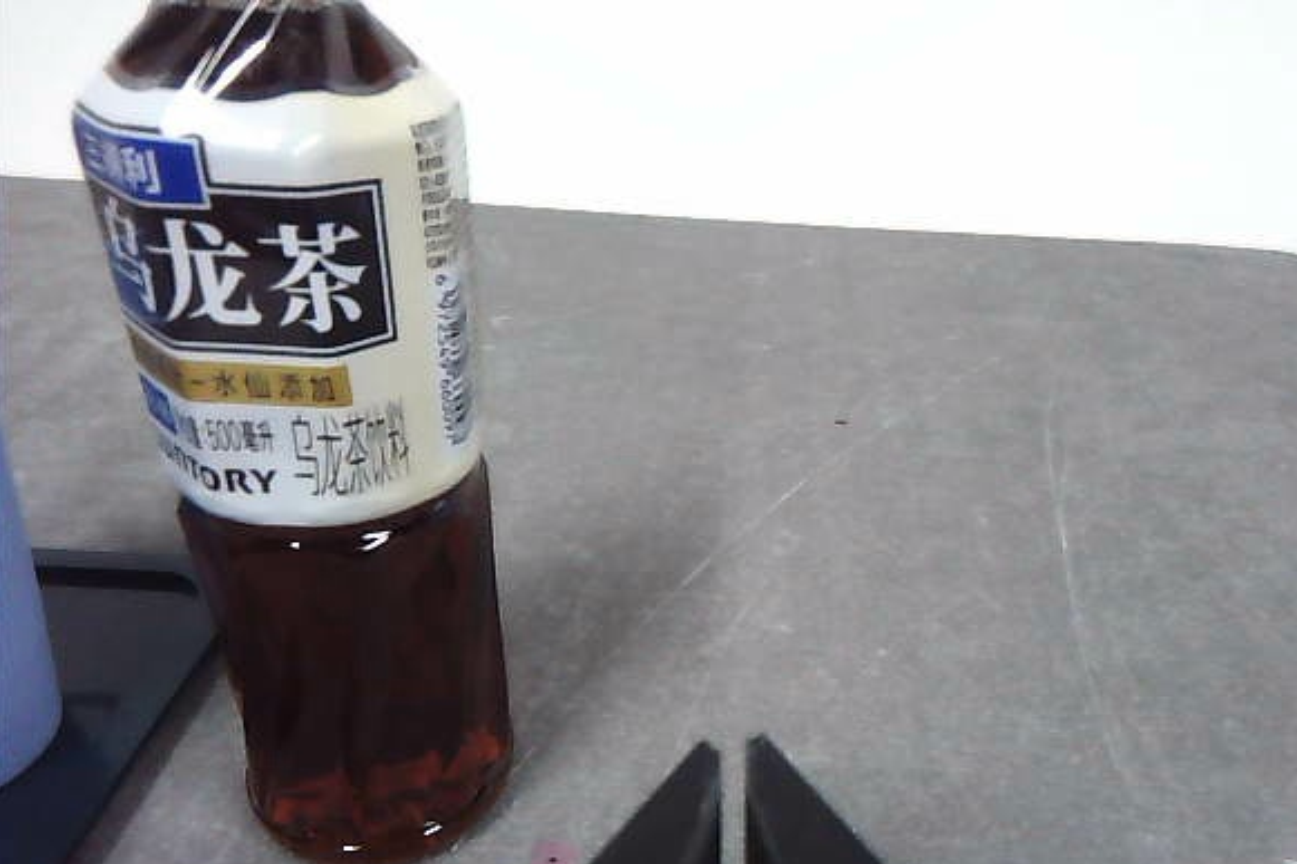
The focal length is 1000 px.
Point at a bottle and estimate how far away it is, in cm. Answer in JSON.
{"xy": [271, 146], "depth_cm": 15.2}
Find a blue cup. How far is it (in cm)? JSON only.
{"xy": [27, 690], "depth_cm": 25.1}
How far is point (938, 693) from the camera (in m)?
0.312
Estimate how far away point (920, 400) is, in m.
0.480
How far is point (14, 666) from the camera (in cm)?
24.4
